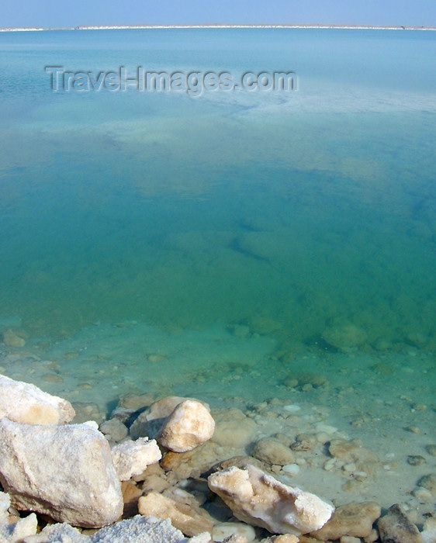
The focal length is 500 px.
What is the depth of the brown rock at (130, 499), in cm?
358.0
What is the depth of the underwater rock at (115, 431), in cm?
446.9
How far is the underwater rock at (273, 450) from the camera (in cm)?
421.3
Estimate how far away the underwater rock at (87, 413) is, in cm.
477.0
